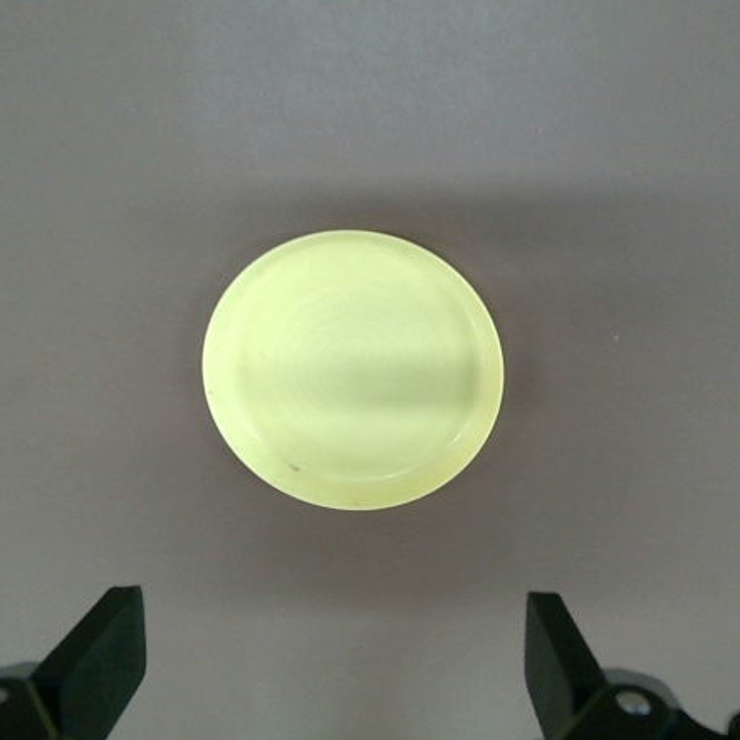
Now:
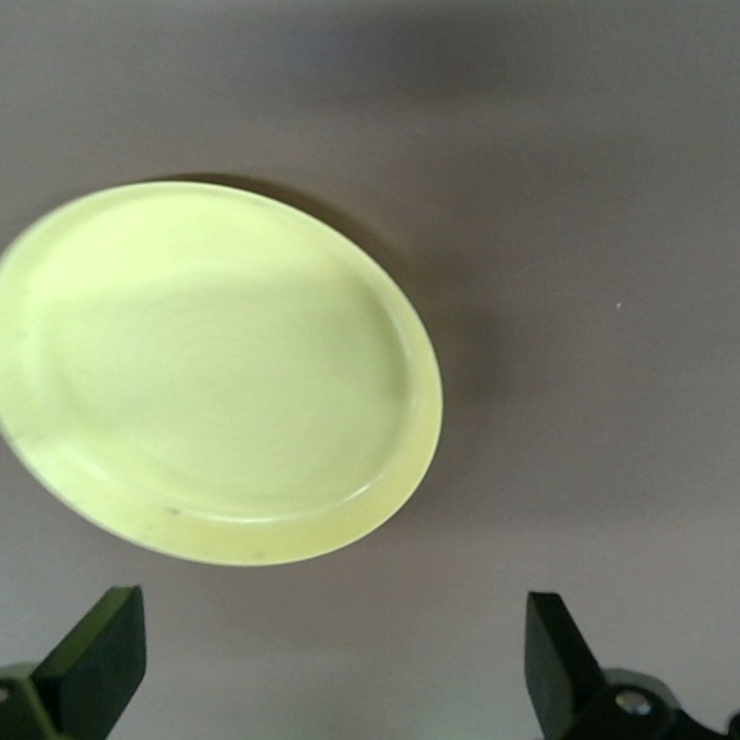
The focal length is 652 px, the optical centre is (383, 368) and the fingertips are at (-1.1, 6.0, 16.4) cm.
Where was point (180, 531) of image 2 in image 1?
[299, 482]
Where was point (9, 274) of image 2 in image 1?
[238, 281]
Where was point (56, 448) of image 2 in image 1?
[229, 407]
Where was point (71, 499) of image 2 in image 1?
[233, 447]
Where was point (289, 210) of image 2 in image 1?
[426, 253]
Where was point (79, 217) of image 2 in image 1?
[293, 249]
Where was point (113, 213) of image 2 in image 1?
[313, 249]
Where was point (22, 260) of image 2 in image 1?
[249, 274]
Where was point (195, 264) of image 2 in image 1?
[355, 286]
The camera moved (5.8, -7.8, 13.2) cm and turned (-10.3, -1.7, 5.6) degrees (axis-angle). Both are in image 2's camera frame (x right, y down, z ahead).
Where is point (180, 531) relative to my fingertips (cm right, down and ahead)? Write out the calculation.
Same point in image 1: (299, 482)
Lens distortion: small
With the camera's turn undone = (299, 482) rotated by (10.3, 1.7, -5.6) degrees = (325, 370)
Shift in y = 370 - 531 = -161 px
Pixels from centre = 370 - 368 = 2 px
Depth = (focal length * move down - pixels from centre * move ahead) / shift = (652 * (-7.8) - 2 * 13.2) / (-161) = (-5085.6 - 26.4) / (-161) = -5112 / (-161) = 31.8 cm
Right of the camera = (x - centre x) * depth / focal length = (180 - 383) * 31.8 / 652 = -9.9 cm
Down from the camera = (y - centre y) * depth / focal length = (531 - 368) * 31.8 / 652 = 8.0 cm
Offset = (right, down, depth) - fingertips = (-9.9, 8.0, 31.8) - (-1.1, 6.0, 16.4) = (-8.8, 2.0, 15.4) cm
Would the fingertips close on that exact spot? no
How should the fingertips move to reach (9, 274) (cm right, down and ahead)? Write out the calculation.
Same point in image 1: (238, 281)
Lens distortion: small
With the camera's turn undone = (238, 281) rotated by (10.3, 1.7, -5.6) degrees = (239, 173)
Shift in x = 239 - 9 = 230 px
Pixels from centre = 239 - 383 = -144 px
Depth = (focal length * move right - pixels from centre * move ahead) / shift = (652 * 5.8 - (-144) * 13.2) / 230 = (3781.6 - (-1900.8)) / 230 = 5682.4 / 230 = 24.7 cm
Right of the camera = (x - centre x) * depth / focal length = (9 - 383) * 24.7 / 652 = -14.2 cm
Down from the camera = (y - centre y) * depth / focal length = (274 - 368) * 24.7 / 652 = -3.6 cm
Offset = (right, down, depth) - fingertips = (-14.2, -3.6, 24.7) - (-1.1, 6.0, 16.4) = (-13.1, -9.6, 8.3) cm
Would the fingertips close on that exact spot? no
